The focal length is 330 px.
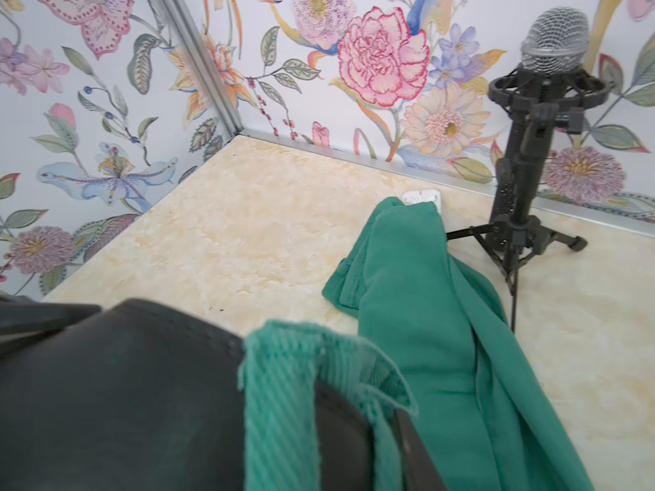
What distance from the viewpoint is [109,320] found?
73mm

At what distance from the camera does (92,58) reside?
0.597 meters

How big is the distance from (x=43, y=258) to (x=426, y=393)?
27.99 inches

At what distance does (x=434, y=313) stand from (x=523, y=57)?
23.3cm

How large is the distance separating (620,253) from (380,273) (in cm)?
27.8

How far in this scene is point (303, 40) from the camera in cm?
53.9

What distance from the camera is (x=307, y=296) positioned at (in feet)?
1.428

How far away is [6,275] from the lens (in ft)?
1.989

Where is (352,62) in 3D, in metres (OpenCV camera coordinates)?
(0.040, -0.266, 0.505)

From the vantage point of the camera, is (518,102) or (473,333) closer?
(518,102)

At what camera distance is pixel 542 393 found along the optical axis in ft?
0.867

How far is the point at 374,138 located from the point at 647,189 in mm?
387

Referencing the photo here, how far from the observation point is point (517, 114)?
28.9 cm

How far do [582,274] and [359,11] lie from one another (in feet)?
1.385

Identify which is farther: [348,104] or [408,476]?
[348,104]

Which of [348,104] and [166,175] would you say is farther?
[166,175]

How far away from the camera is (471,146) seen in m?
0.468

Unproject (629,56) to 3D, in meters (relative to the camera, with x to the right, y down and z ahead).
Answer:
(0.297, -0.173, 0.300)

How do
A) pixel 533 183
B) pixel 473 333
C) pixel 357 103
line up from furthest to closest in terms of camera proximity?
1. pixel 357 103
2. pixel 473 333
3. pixel 533 183

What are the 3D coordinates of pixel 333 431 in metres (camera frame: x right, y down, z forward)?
(0.001, 0.032, 0.060)

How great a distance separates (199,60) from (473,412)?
0.782 meters

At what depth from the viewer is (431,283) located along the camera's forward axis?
1.125 feet

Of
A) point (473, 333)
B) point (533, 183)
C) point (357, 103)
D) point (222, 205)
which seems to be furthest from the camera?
point (222, 205)
